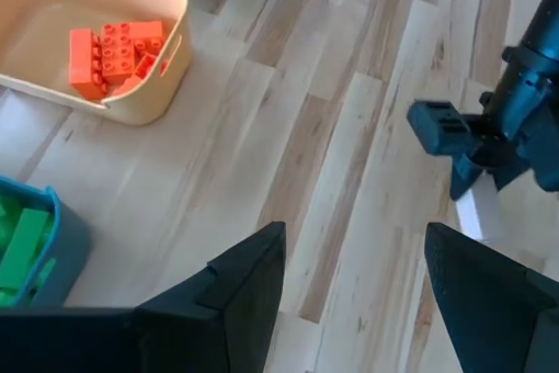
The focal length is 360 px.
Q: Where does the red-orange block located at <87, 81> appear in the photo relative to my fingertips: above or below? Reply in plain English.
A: In the photo, the red-orange block located at <87, 81> is above the fingertips.
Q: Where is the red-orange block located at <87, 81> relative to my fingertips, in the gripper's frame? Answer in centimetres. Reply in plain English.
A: Using the gripper's own axes, the move from the fingertips to the red-orange block located at <87, 81> is 24.8 centimetres left, 2.7 centimetres up and 25.8 centimetres forward.
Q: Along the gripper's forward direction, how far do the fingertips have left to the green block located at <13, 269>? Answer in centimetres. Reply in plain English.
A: The remaining forward travel before the fingers are even with the green block located at <13, 269> is 14.5 centimetres.
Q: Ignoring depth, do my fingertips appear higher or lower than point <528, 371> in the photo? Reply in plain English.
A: The fingertips are higher in the photo.
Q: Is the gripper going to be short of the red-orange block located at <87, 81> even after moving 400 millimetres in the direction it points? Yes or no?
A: no
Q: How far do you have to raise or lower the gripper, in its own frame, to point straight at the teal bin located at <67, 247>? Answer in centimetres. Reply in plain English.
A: The up/down move of the end effector in its own frame that lines it up with the teal bin located at <67, 247> is 9.3 centimetres down.
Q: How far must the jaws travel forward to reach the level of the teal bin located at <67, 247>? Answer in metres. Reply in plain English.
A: In the gripper's forward direction, the gap from the tips to the teal bin located at <67, 247> measures 0.150 metres.
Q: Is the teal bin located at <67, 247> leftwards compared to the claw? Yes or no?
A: yes
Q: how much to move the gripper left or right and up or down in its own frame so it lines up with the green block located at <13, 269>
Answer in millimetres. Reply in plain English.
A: The in-plane displacement from the gripper axis to the green block located at <13, 269> amounts to 266 millimetres left and 111 millimetres down.
